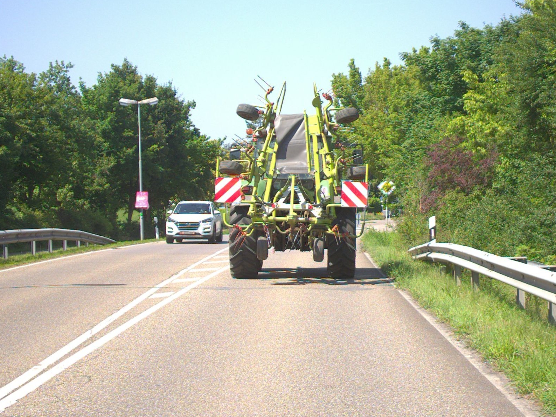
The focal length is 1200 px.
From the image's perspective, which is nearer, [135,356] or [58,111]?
[135,356]

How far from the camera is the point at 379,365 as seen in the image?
10.5m

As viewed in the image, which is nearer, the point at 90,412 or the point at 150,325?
the point at 90,412

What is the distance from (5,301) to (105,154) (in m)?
46.8

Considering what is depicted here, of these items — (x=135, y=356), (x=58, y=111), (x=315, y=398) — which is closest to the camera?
(x=315, y=398)

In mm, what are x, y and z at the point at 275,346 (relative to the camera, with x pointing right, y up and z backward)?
(-29, -1344, -11780)

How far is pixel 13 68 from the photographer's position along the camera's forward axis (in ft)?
201

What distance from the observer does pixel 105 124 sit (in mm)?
62111

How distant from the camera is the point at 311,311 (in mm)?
15514

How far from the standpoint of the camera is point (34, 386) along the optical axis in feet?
29.8

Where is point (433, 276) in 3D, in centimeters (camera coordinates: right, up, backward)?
(263, -114, -2026)

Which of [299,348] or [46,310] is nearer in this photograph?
[299,348]

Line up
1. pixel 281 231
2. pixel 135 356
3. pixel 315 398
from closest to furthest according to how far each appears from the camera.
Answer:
pixel 315 398, pixel 135 356, pixel 281 231

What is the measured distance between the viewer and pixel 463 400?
8599mm

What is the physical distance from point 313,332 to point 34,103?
1771 inches

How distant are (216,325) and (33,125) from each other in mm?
38359

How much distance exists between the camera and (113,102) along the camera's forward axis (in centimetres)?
7111

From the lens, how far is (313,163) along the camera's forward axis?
1927cm

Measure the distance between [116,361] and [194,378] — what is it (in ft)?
4.09

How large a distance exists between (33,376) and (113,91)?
209ft

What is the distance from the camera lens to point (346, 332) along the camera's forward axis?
1296cm

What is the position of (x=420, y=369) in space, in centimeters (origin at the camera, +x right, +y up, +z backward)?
(120, -135, -1011)

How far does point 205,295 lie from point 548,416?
34.7 ft
